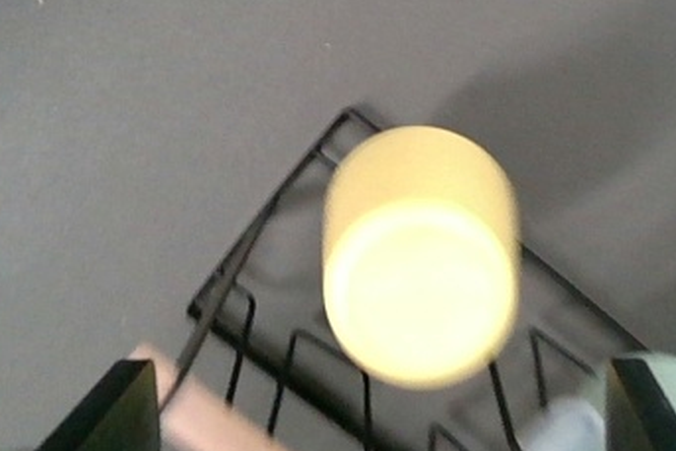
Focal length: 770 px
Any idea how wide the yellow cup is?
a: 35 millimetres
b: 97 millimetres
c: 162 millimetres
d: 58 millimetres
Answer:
d
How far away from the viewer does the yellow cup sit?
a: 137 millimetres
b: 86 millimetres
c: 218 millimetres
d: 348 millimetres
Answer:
c
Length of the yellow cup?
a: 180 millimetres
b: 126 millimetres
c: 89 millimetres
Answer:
c
